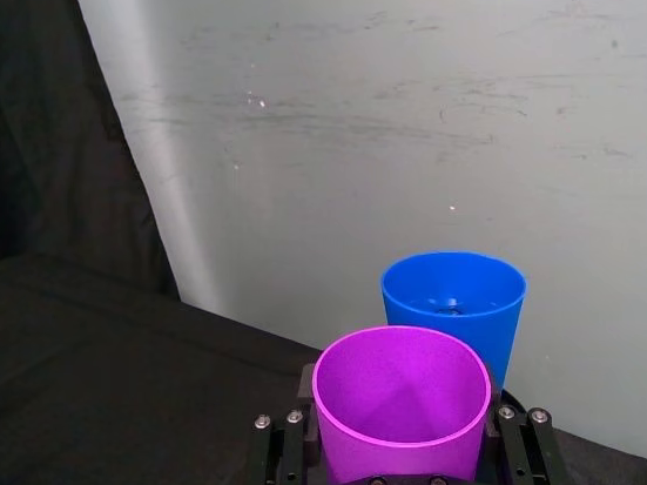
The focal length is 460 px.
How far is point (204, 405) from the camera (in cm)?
38.7
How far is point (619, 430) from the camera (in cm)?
65.1
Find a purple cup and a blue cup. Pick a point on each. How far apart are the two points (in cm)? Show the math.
Purple cup: at (402, 391), depth ≈ 15.7 cm
Blue cup: at (466, 296), depth ≈ 22.8 cm
Offset in the image plane ≈ 4.4 cm
Depth offset = 22.8 - 15.7 = 7.1 cm
Total distance = sqrt(offset in the image plane^2 + depth offset^2) = sqrt(4.4^2 + 7.1^2) = 8.4 cm
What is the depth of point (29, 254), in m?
0.710
